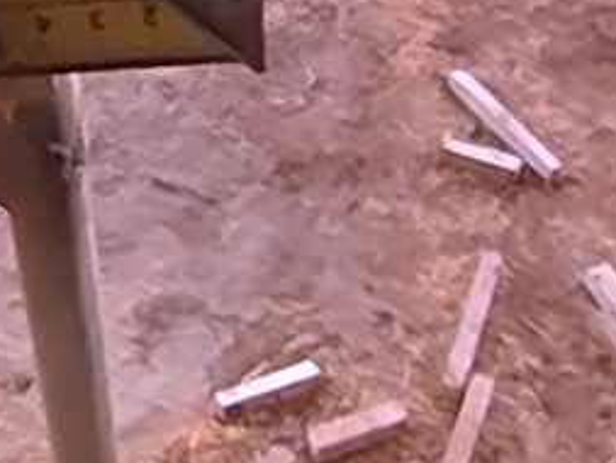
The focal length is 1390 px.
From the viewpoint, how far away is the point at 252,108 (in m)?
1.58

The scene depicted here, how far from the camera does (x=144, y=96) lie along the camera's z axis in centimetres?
158.8

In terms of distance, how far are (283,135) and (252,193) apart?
0.09m

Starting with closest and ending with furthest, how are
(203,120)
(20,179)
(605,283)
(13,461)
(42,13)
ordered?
(42,13) → (20,179) → (13,461) → (605,283) → (203,120)

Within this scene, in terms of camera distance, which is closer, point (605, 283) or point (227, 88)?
point (605, 283)

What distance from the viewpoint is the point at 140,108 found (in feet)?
5.19

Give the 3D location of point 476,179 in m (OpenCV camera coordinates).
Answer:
(0.182, -0.057, 1.521)

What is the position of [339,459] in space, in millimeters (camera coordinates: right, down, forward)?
(28, 204, 1245)

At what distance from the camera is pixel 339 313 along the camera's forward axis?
137.5cm

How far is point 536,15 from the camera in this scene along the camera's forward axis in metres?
1.72

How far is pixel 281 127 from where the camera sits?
156.0 cm

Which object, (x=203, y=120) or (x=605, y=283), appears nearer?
(x=605, y=283)

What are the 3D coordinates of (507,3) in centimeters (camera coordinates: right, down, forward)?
(24.6, -28.1, 173.6)

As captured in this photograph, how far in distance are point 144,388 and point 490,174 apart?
1.526 feet

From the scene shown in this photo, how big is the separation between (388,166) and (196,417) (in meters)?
0.40

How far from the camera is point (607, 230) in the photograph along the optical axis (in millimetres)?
1469

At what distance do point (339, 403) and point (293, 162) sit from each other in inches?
13.34

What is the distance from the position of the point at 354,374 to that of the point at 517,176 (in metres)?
0.33

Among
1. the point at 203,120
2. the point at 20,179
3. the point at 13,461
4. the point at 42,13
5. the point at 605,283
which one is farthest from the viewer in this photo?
the point at 203,120

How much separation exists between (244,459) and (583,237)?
45.2 cm

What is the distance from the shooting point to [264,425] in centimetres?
126.4

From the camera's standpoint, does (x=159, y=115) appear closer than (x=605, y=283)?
No

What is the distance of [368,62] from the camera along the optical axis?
1.65 metres
